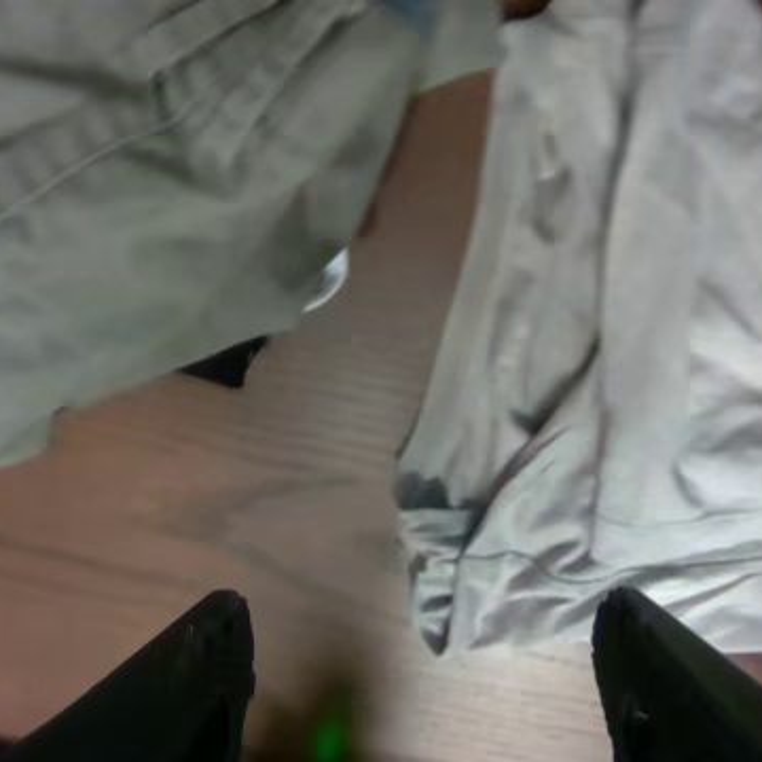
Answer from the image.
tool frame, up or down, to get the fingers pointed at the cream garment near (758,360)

In the gripper's own frame, pointing straight at the cream garment near (758,360) requires the gripper to move down.

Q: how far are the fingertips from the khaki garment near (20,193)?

From the end effector fingertips to the khaki garment near (20,193) it is 13.8cm.

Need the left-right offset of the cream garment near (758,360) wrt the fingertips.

Compared with the fingertips, the cream garment near (758,360) sits off to the side by 13.9cm right.

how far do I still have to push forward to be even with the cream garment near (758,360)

To be level with the cream garment near (758,360), the gripper must still advance 18.7cm.

